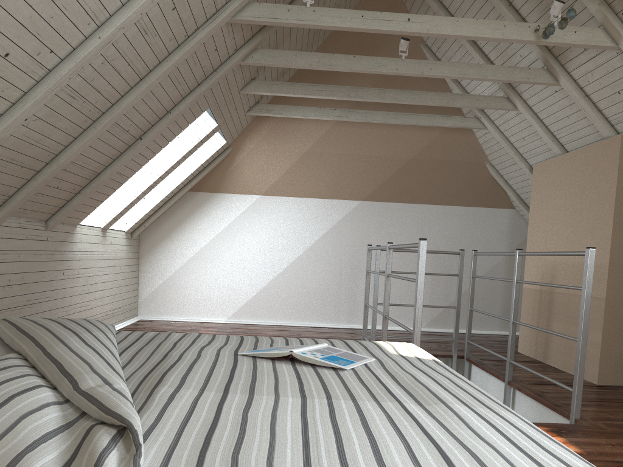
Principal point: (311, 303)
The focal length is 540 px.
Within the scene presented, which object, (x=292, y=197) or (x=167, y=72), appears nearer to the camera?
(x=167, y=72)

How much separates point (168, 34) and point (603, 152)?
8.84 ft

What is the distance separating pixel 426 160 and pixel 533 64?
166 cm

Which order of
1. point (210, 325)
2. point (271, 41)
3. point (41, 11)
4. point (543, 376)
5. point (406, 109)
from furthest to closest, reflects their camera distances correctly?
point (210, 325)
point (406, 109)
point (271, 41)
point (543, 376)
point (41, 11)

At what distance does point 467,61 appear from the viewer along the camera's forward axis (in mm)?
4100

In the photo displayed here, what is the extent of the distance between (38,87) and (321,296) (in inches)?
146

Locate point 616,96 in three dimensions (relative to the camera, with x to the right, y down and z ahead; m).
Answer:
(1.78, -1.20, 3.12)

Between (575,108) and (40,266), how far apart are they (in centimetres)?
351

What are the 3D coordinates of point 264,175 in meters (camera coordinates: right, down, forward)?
(-0.46, -1.24, 5.18)

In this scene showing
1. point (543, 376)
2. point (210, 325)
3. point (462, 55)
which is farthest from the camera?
point (210, 325)

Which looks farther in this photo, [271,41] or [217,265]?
[217,265]

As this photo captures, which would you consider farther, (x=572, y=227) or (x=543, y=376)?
(x=572, y=227)

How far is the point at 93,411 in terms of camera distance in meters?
0.78

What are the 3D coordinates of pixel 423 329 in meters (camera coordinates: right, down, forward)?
(1.16, 0.28, 5.51)

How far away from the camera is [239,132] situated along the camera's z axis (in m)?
4.85

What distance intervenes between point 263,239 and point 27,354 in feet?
14.1

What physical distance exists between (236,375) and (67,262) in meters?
2.90

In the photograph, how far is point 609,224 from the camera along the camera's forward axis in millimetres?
3296

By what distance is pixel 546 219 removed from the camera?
410cm

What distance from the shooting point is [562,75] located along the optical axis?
3.30 m

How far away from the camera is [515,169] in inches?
190

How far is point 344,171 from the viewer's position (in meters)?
5.16

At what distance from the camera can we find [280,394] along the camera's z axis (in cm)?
97
